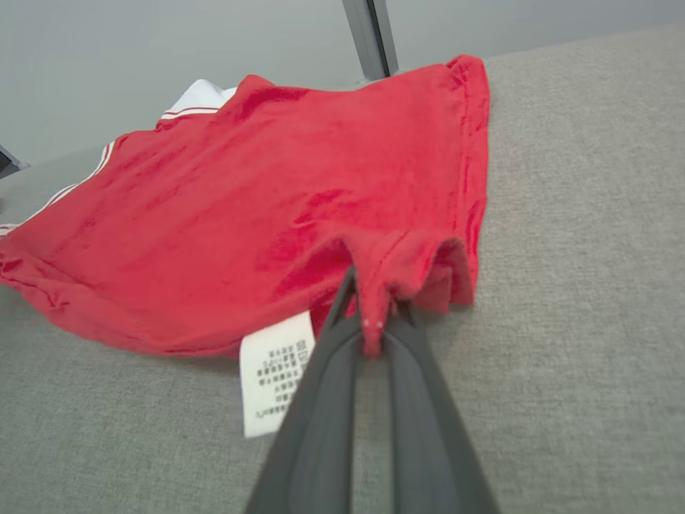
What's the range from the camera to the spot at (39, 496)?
It's roughly 17.2 centimeters from the lens.
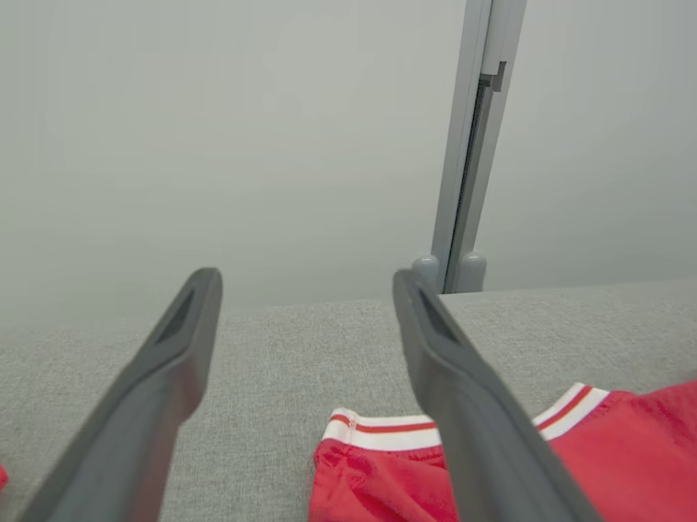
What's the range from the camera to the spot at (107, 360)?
It's roughly 29.4 centimeters from the lens.
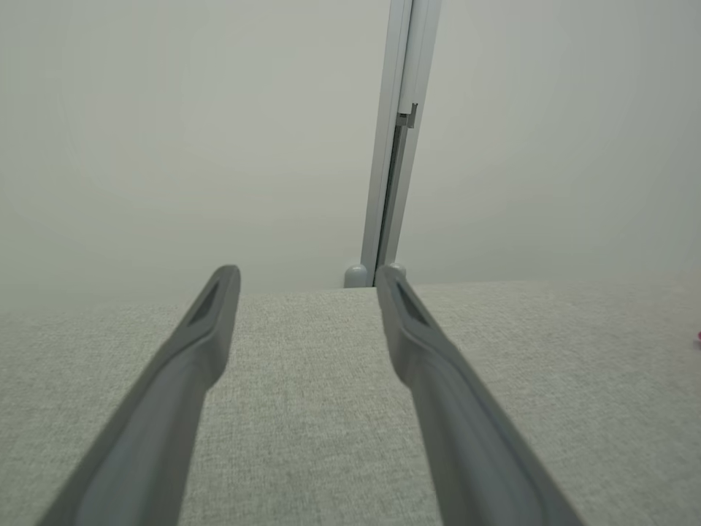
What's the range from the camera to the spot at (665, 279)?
It's roughly 38.9 centimeters from the lens.
